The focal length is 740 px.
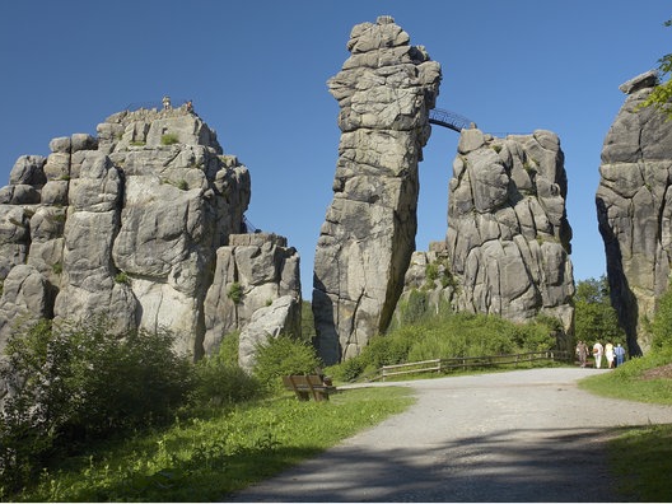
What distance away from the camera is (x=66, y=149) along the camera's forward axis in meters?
56.2

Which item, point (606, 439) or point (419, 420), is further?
point (419, 420)

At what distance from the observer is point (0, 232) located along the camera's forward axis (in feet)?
173

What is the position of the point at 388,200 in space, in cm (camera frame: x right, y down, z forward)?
(375, -368, 5264)

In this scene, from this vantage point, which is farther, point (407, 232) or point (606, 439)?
point (407, 232)

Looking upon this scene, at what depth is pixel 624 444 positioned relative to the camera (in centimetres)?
1134

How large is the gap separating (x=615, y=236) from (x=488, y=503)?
48278mm

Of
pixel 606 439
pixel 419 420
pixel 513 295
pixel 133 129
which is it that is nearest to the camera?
pixel 606 439

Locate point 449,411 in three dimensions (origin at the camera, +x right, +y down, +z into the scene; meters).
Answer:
(2.63, 3.69, 17.12)

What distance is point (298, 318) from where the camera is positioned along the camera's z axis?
4576 cm

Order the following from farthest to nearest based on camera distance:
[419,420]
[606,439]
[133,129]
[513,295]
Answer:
[133,129] > [513,295] > [419,420] > [606,439]

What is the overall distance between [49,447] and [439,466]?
26.9 ft

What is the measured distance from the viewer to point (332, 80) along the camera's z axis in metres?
56.9

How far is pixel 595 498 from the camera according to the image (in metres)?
8.30

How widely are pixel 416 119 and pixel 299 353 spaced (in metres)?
28.9

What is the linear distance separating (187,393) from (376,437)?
7.96 meters

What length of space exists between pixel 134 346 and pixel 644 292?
40894mm

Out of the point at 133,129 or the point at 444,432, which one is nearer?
the point at 444,432

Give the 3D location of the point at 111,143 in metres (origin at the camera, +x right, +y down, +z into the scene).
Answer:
(-17.81, -8.63, 57.88)

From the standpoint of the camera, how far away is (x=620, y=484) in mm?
8836

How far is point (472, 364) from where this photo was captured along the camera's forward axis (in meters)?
35.8

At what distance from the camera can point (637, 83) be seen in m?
52.8

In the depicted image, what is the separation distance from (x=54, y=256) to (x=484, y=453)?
4688 centimetres
